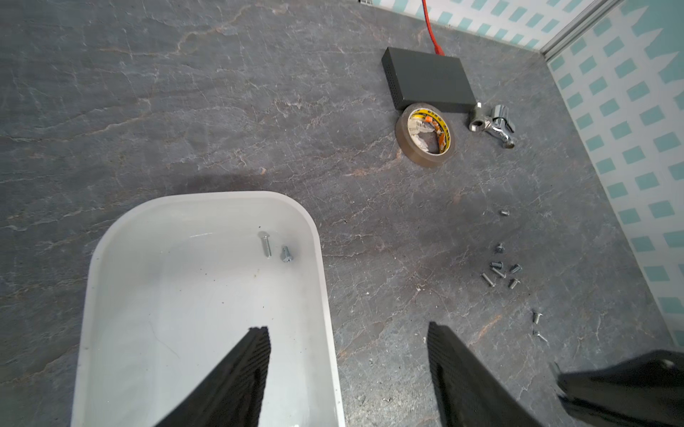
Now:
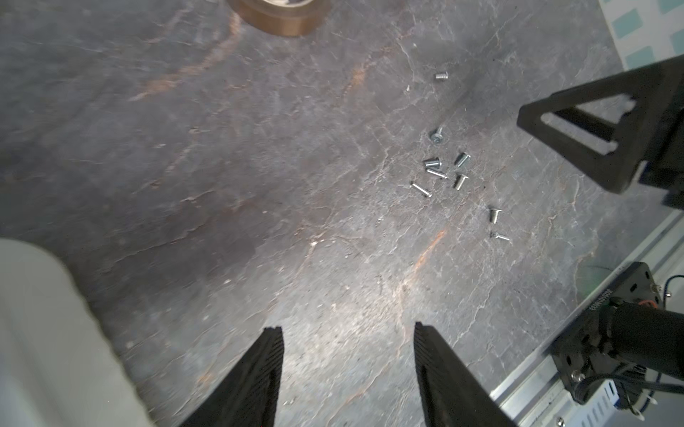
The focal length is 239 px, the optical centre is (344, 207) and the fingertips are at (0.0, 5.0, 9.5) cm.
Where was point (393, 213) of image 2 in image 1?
[468, 288]
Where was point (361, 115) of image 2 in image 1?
[455, 220]
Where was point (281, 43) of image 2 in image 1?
[419, 169]
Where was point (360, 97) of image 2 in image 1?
[456, 209]
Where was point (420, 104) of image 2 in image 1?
[490, 225]
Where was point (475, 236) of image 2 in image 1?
[522, 328]
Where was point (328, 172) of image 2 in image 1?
[433, 247]
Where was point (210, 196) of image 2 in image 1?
[369, 238]
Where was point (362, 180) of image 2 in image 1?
[451, 259]
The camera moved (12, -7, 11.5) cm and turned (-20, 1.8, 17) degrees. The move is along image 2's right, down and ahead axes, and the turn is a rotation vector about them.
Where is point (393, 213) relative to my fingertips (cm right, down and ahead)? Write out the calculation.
In image 1: (468, 288)
Lens distortion: small
With the camera's turn undone = (468, 288) rotated by (20, -1.8, -17) degrees = (461, 166)
Parallax in x = 461 - 393 = 68 px
Pixels from centre = 461 - 344 = 117 px
Depth = (focal length · move right - pixels from centre · move ahead) / parallax = (239 · 12 - 117 · 11.5) / 68 = (2868 - 1345.5) / 68 = 1522.5 / 68 = 22.4 cm
Right of the camera = (x - centre x) · depth / focal length = (393 - 344) · 22.4 / 239 = 4.6 cm
Down from the camera = (y - centre y) · depth / focal length = (213 - 207) · 22.4 / 239 = 0.6 cm
From the fingertips = (right, down, depth) - fingertips = (4.6, 0.6, 22.4) - (0.0, 5.0, 9.5) = (4.6, -4.4, 12.9) cm
Between the fingers? no
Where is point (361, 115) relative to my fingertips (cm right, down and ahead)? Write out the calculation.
In image 1: (455, 220)
Lens distortion: small
With the camera's turn undone = (455, 220) rotated by (20, -1.8, -17) degrees = (439, 101)
Parallax in x = 439 - 361 = 78 px
Pixels from centre = 439 - 344 = 95 px
Depth = (focal length · move right - pixels from centre · move ahead) / parallax = (239 · 12 - 95 · 11.5) / 78 = (2868 - 1092.5) / 78 = 1775.5 / 78 = 22.8 cm
Right of the camera ≈ 1.6 cm
Down from the camera ≈ -8.3 cm
From the fingertips = (right, down, depth) - fingertips = (1.6, -8.3, 22.8) - (0.0, 5.0, 9.5) = (1.6, -13.3, 13.3) cm
Between the fingers? no
